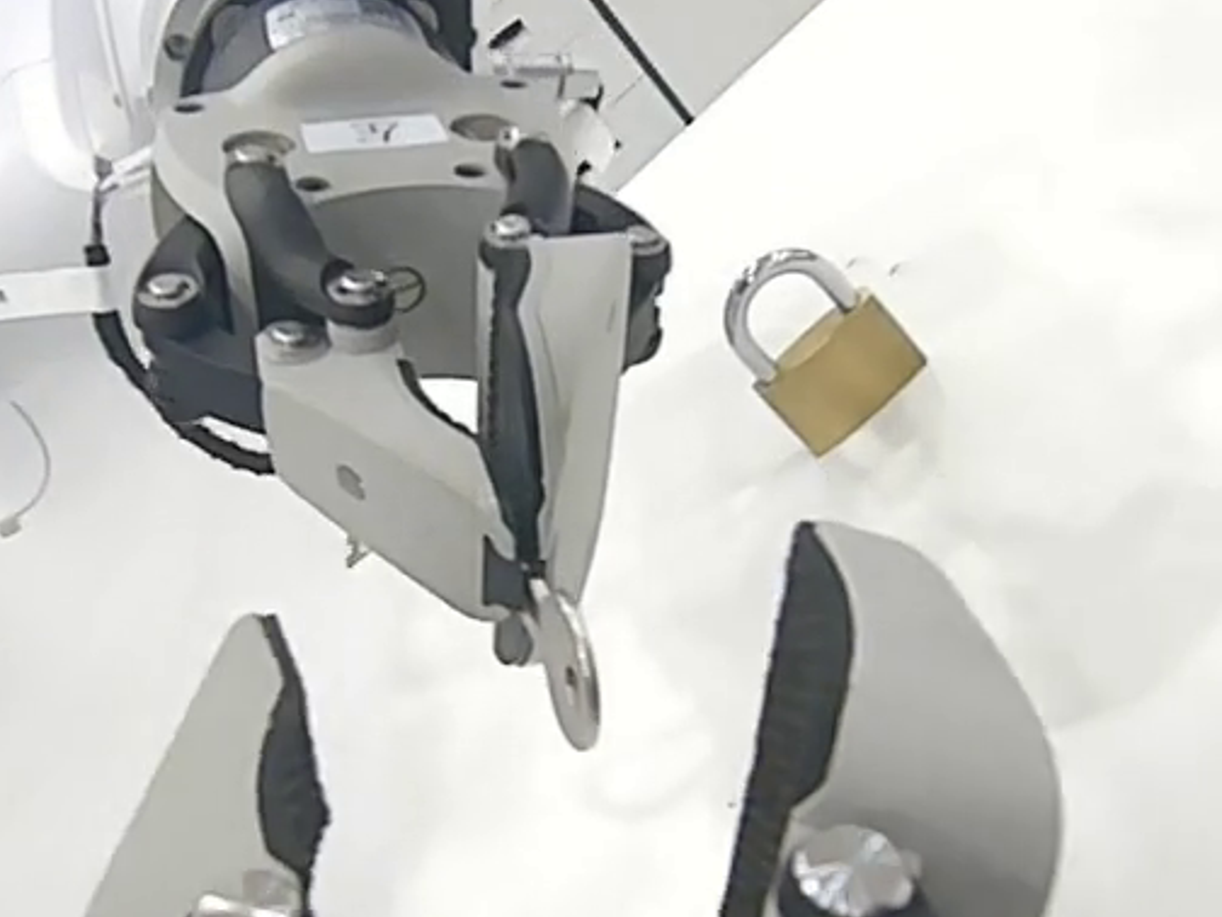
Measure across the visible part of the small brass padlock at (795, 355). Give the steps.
Physical span ≈ 4.1 cm
Endpoints: (757, 390), (864, 294)
Span in the image = √((864 - 757)² + (390 - 294)²) = 144 px
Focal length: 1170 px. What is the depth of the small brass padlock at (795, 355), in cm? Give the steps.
Distance from the camera = focal length · physical span / span in the image = 1170 · 4.1 / 144 = 33.3 cm
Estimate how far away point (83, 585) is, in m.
3.390
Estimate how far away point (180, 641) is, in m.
2.695
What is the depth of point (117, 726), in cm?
265.5
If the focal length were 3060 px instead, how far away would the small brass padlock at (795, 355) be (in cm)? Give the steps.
Distance from the camera = focal length · physical span / span in the image = 3060 · 4.1 / 144 = 87.1 cm
